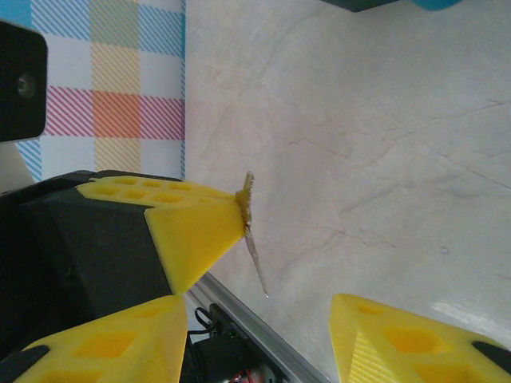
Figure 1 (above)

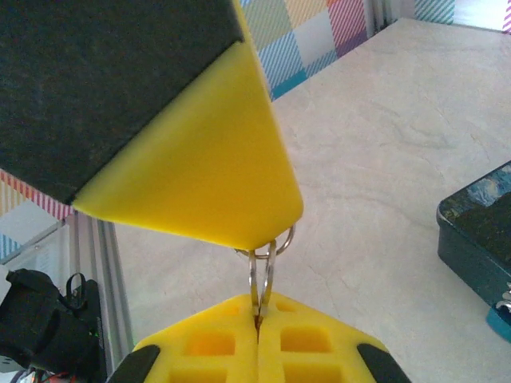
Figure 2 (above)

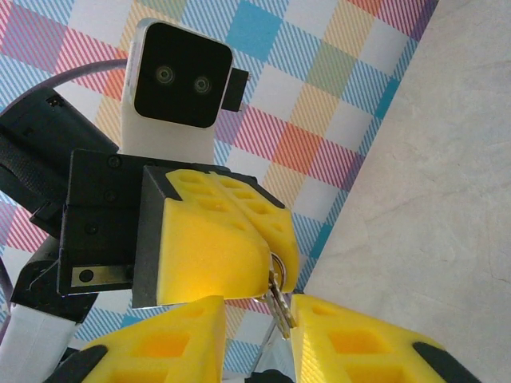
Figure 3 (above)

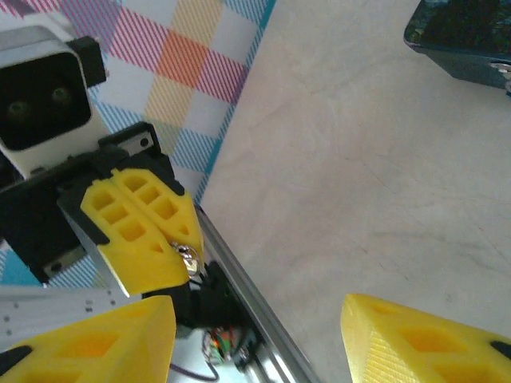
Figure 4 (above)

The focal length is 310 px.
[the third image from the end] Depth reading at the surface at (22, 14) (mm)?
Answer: ~38 mm
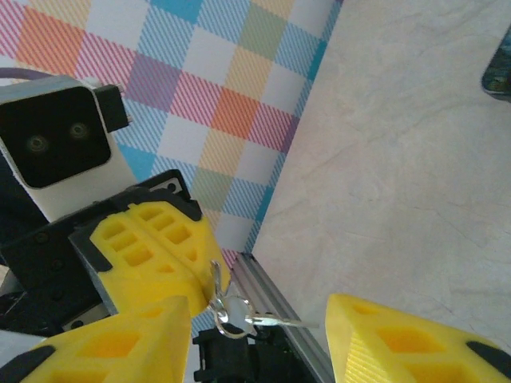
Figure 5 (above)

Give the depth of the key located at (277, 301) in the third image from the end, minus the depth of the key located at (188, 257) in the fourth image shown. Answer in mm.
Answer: -55 mm
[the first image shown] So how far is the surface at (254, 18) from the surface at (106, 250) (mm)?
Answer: ~371 mm
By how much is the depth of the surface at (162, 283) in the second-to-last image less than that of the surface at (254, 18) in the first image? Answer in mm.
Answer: 242 mm
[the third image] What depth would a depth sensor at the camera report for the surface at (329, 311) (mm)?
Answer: ~78 mm
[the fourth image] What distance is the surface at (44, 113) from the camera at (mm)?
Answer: ~142 mm
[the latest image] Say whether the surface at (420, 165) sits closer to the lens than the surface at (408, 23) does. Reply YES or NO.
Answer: YES
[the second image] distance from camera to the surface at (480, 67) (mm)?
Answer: ~465 mm
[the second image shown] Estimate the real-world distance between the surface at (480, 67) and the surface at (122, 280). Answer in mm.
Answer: ~622 mm
